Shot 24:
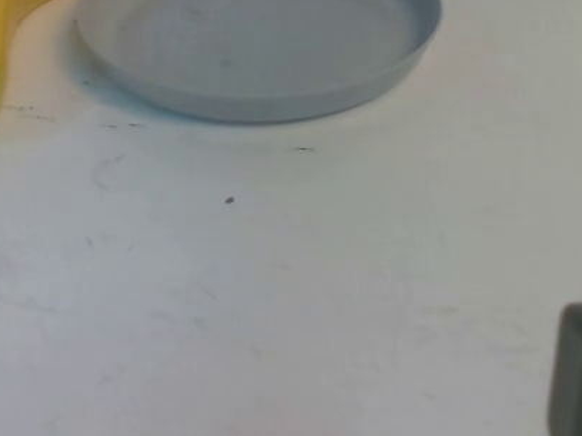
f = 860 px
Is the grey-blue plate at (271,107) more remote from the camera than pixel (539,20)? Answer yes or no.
No

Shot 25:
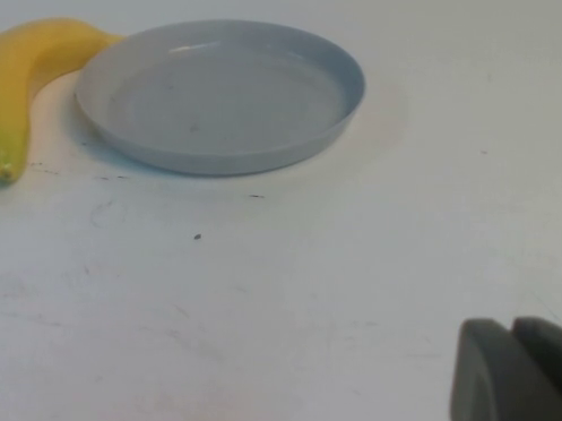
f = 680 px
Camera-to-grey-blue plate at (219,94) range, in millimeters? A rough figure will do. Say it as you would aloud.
Four hundred seventy millimetres

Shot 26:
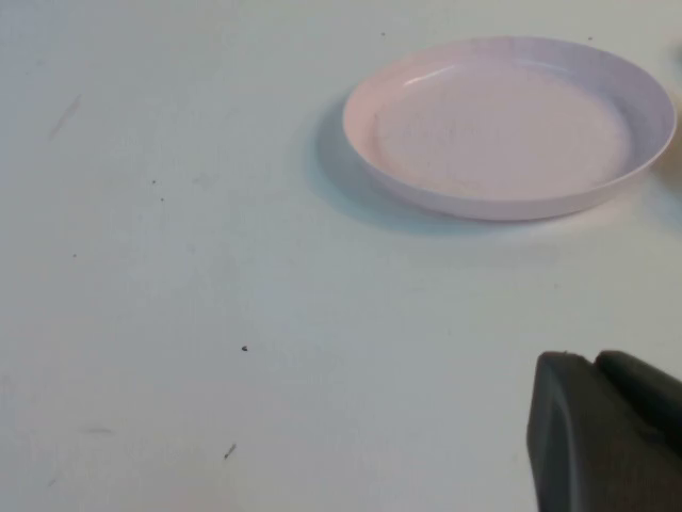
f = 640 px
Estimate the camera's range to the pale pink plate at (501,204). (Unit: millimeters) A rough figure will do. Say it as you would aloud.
Three hundred eleven millimetres

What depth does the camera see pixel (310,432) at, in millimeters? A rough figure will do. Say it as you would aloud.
Two hundred forty-nine millimetres

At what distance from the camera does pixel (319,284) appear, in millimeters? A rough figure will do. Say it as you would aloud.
Three hundred nine millimetres

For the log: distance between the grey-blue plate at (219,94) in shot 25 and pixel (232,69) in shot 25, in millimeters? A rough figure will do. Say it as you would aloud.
Thirty-five millimetres

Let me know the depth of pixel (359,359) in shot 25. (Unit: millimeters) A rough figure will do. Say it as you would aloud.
Two hundred ninety-nine millimetres

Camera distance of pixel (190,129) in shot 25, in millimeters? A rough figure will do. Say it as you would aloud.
Four hundred thirty-six millimetres

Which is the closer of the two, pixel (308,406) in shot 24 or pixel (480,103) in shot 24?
Pixel (308,406) in shot 24

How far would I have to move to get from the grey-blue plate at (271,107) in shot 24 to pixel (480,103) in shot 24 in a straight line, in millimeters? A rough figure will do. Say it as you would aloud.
One hundred three millimetres

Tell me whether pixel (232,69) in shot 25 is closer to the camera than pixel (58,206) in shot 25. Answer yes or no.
No

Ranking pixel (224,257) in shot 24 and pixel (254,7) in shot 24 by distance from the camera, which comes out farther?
Pixel (254,7) in shot 24

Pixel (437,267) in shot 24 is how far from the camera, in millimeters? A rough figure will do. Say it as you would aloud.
Three hundred thirty-three millimetres

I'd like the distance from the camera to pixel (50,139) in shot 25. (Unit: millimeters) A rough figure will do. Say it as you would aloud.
Four hundred thirty-one millimetres

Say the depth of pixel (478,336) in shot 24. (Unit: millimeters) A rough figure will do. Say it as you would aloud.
Three hundred six millimetres

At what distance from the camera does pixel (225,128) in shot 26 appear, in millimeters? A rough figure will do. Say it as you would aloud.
Four hundred thirty-two millimetres

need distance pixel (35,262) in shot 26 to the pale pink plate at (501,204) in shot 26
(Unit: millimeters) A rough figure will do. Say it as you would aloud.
Two hundred forty-five millimetres

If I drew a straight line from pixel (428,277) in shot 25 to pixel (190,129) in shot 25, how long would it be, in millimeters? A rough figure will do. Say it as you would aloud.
One hundred eighty-one millimetres

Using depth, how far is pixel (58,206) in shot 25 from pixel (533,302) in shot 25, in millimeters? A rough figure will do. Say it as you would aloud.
Two hundred fifty-two millimetres

